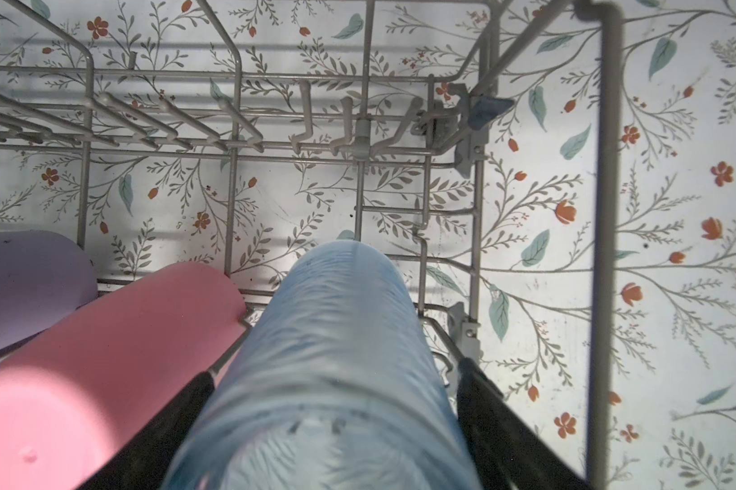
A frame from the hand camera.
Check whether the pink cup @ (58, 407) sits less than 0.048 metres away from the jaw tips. no
